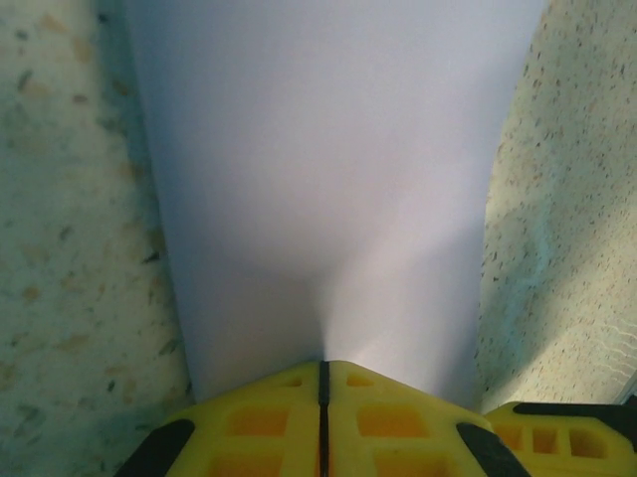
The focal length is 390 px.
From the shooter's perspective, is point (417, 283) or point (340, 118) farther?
point (417, 283)

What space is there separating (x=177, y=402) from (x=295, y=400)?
2.2 centimetres

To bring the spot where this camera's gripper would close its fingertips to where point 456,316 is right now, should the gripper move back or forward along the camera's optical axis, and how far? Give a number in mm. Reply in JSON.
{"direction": "forward", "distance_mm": 31}

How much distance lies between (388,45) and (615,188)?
18.1cm

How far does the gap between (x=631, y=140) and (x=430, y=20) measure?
0.558ft

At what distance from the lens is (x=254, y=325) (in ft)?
0.250

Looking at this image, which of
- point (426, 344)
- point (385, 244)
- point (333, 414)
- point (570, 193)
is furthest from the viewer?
point (570, 193)

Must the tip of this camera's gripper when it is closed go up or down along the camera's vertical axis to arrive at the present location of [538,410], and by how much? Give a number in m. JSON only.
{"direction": "down", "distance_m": 0.028}

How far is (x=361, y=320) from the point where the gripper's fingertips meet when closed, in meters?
0.017

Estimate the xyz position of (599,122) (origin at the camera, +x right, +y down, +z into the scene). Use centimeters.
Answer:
(11.6, -4.8, 15.8)

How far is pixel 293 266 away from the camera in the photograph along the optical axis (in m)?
0.077

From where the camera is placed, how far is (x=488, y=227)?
0.124 m

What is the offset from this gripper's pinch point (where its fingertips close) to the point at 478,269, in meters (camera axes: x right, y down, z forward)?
(0.051, -0.024, 0.033)

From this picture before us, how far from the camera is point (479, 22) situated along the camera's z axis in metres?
0.088

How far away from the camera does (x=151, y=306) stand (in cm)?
6.4

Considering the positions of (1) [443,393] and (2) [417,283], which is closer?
(2) [417,283]

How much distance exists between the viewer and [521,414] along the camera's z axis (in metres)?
0.140

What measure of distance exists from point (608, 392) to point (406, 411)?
0.364m

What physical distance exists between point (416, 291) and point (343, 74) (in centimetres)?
6.1

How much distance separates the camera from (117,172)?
55mm

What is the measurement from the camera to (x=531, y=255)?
0.500 ft

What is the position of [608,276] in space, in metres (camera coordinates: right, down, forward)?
(0.174, 0.023, 0.230)

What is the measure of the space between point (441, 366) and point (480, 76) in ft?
0.293

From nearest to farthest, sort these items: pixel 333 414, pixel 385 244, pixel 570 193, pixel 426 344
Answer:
1. pixel 333 414
2. pixel 385 244
3. pixel 426 344
4. pixel 570 193

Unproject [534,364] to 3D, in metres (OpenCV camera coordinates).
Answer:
(0.108, 0.063, 0.191)

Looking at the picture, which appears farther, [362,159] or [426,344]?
[426,344]

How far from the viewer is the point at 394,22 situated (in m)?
0.074
